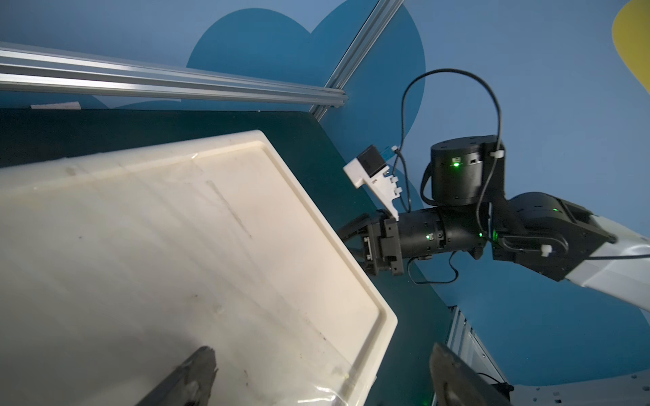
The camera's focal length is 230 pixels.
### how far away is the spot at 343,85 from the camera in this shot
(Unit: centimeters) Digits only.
64

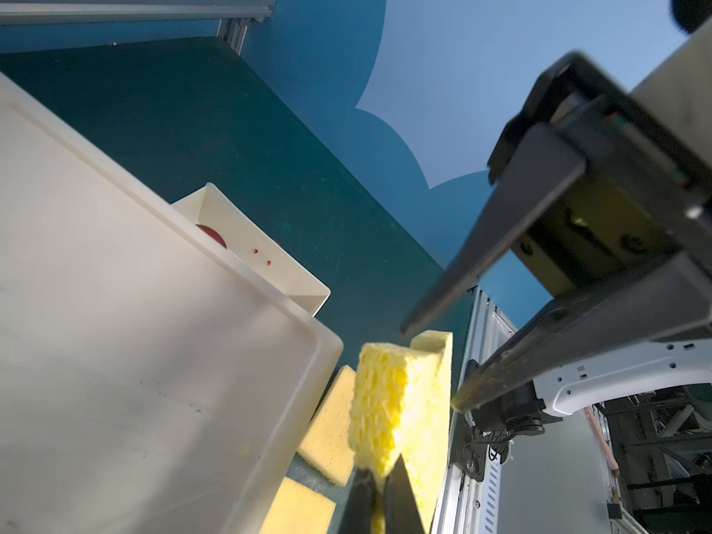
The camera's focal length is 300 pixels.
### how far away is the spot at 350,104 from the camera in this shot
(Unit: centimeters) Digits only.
59

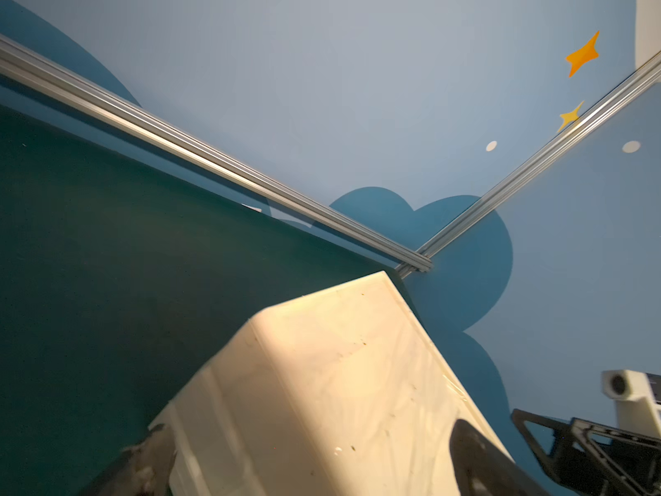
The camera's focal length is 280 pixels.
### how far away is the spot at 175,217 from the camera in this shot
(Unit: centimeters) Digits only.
43

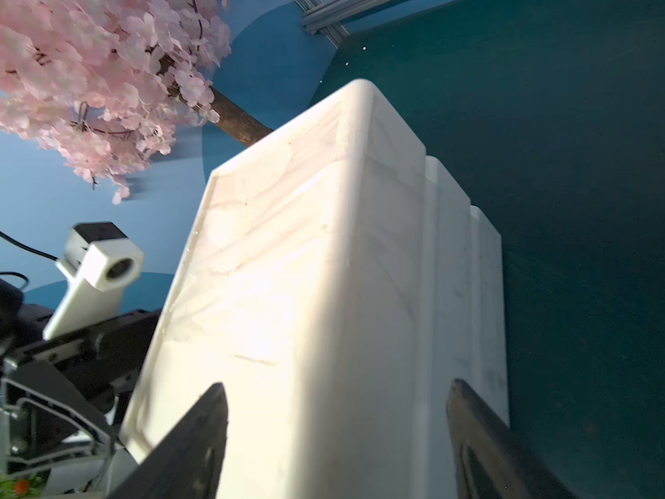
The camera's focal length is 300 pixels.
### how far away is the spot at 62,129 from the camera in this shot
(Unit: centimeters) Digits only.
46

